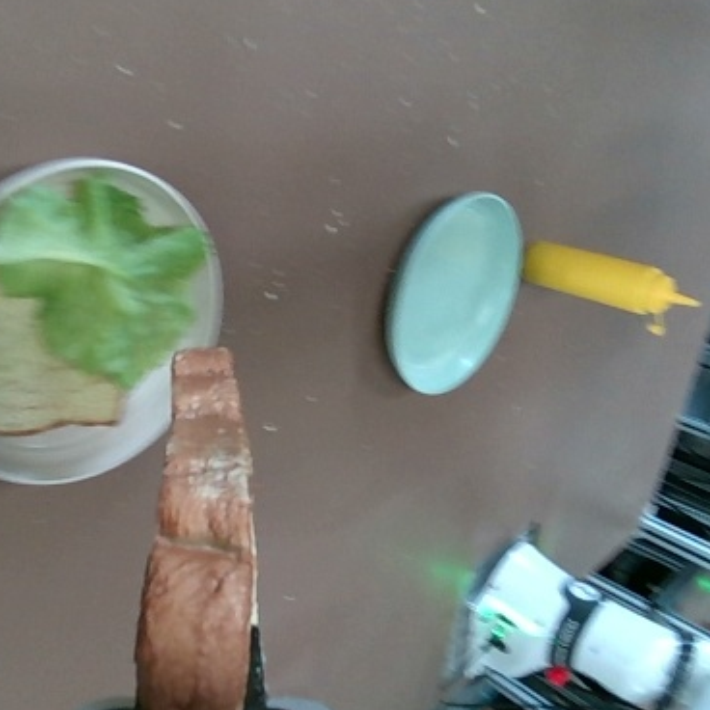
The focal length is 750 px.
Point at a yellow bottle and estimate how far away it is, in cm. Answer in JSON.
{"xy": [633, 288], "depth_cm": 73.2}
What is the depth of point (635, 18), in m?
0.81
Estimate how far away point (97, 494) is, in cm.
52.6
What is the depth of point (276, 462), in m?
0.65
